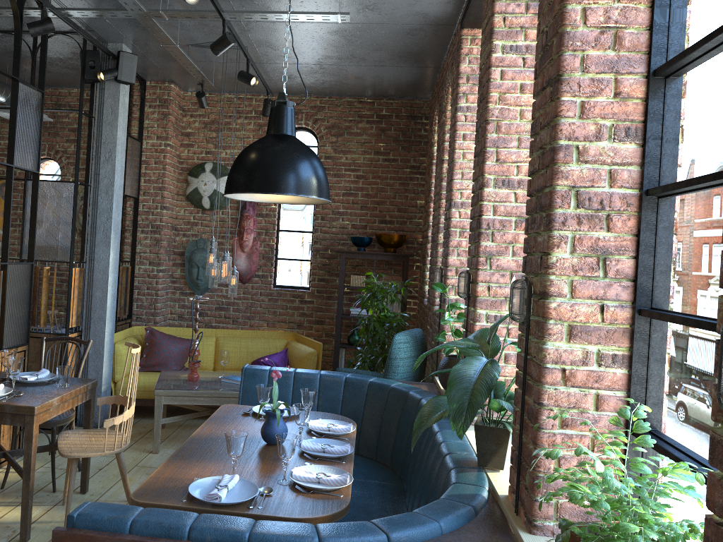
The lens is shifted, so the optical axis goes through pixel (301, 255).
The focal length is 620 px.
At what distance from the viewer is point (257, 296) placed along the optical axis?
675 cm

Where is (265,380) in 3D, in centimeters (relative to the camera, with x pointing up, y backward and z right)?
(-83, -414, -24)

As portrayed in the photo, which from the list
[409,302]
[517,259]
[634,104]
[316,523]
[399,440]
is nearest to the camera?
[634,104]

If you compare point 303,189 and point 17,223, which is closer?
point 303,189

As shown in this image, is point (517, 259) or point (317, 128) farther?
point (317, 128)

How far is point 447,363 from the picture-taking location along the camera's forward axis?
3693 mm

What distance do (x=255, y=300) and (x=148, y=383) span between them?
1535 millimetres

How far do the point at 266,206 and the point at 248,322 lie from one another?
1.28 m

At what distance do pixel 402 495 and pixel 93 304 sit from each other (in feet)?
10.6

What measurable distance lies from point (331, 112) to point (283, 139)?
392 centimetres

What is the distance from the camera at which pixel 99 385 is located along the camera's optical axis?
536cm

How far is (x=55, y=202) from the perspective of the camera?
515 cm

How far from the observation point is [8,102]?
245 inches

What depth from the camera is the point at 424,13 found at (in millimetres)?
4325

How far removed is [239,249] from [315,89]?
1.86m

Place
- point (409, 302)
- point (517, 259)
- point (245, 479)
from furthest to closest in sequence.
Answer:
point (409, 302)
point (517, 259)
point (245, 479)

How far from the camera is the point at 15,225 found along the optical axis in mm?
7054

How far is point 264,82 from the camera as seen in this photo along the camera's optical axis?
5.71 metres

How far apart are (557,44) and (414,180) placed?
4732mm

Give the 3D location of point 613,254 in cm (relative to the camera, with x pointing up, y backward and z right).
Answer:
(0, -180, 90)

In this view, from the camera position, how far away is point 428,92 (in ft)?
20.8

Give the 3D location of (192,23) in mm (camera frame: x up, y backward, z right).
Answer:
(1777, -4778, -849)

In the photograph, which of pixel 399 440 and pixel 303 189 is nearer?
pixel 303 189
